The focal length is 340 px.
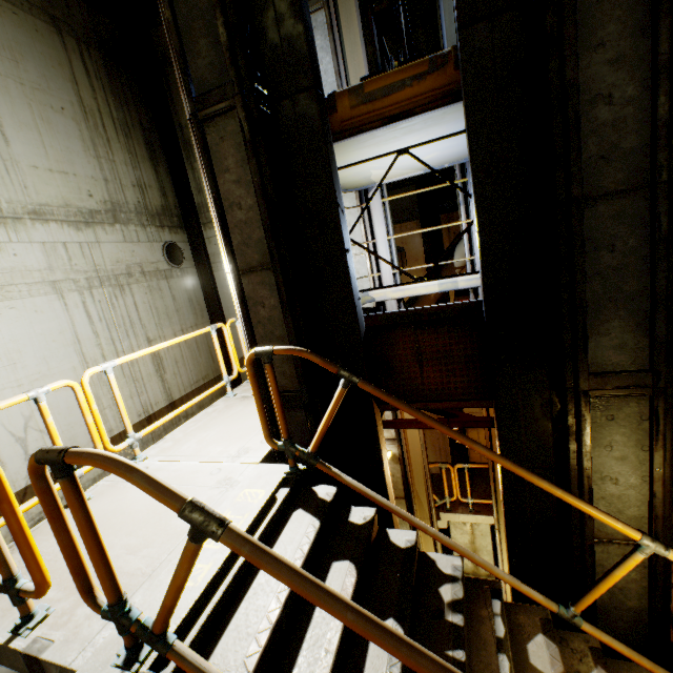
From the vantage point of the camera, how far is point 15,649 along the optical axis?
7.08ft

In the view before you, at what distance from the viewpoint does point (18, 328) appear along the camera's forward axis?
6594mm

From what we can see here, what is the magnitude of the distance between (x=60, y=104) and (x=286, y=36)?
800 cm

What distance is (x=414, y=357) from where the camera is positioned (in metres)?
3.87

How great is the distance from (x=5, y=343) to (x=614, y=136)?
928 centimetres

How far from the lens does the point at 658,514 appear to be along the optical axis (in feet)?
9.31

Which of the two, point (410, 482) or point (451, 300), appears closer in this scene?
point (410, 482)

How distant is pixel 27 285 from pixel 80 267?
1.19m

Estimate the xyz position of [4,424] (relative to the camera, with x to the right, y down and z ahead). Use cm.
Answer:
(-616, 163, 625)

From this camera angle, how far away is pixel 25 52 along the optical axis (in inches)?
285

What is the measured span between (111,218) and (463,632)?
10.6m

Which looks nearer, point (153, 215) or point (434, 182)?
point (434, 182)

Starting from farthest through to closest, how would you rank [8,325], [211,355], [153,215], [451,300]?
1. [211,355]
2. [153,215]
3. [451,300]
4. [8,325]

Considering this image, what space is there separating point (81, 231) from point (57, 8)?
5317 millimetres

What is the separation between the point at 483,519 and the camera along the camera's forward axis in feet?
27.9

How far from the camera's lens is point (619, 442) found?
2840 mm

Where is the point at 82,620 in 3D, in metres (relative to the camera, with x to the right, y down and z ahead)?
(-1.71, 1.91, 2.26)

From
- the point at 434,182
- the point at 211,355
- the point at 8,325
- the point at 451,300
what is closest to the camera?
the point at 8,325

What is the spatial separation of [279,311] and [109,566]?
2.35m

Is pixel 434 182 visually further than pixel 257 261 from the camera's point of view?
Yes

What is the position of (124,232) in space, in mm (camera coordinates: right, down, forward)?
(-5652, -2763, 8977)

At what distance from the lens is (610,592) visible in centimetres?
320

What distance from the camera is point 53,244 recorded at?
7332mm
